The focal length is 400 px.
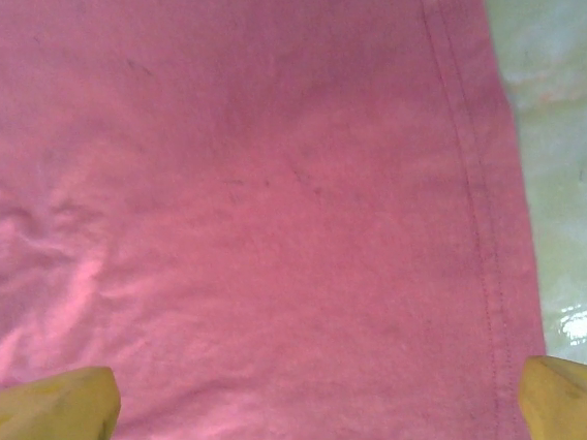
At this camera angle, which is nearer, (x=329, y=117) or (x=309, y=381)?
(x=329, y=117)

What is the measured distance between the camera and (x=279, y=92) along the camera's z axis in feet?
0.554

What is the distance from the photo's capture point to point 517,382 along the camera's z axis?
6.15 inches

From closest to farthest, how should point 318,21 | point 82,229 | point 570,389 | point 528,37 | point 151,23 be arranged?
point 570,389 < point 528,37 < point 318,21 < point 151,23 < point 82,229

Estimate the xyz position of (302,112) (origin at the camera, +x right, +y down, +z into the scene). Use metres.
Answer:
(0.004, -0.045, 0.167)

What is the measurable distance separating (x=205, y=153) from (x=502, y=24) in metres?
0.129

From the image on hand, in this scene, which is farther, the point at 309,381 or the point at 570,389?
the point at 309,381

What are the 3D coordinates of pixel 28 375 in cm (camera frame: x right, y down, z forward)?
(-16.6, 9.7, 25.5)

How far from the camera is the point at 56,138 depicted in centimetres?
21.4

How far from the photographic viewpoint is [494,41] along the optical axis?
13.9 cm

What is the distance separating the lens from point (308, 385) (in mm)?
189

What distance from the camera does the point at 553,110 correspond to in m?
0.136

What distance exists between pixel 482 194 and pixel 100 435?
14.1 centimetres

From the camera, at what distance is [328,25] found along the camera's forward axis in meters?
0.157

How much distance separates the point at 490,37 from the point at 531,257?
8.2 centimetres

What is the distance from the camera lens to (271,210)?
0.179 metres

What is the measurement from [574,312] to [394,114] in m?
0.101

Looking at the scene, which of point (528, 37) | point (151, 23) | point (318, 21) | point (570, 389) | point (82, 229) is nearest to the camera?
point (570, 389)

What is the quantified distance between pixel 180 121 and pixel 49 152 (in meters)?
0.084

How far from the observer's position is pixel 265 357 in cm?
19.4

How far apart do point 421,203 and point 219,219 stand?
91 mm

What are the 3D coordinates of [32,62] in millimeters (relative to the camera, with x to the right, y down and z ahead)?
(-134, -81, 210)

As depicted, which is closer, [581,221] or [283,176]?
[581,221]
